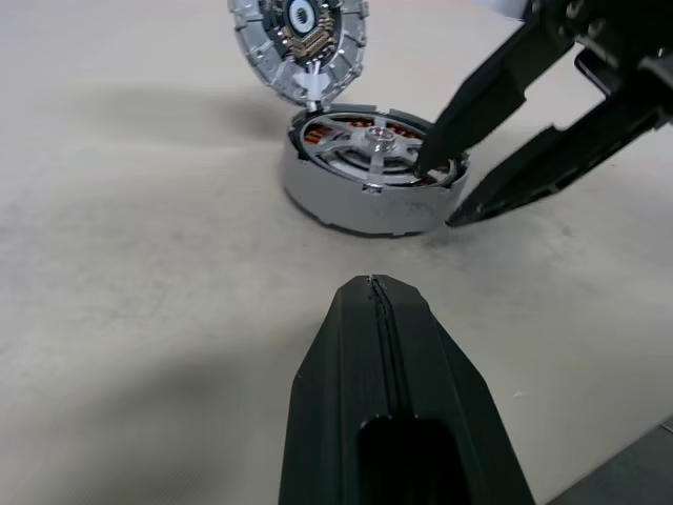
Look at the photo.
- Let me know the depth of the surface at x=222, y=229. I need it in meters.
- 0.183 meters.
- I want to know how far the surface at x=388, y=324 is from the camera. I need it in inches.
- 2.8 inches.
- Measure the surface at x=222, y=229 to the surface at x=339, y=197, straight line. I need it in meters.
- 0.053 meters.
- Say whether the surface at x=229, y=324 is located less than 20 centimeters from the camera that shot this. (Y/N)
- Y.
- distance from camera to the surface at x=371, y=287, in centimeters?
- 8.5 centimeters.
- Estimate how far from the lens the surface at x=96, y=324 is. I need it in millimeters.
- 137 millimeters.
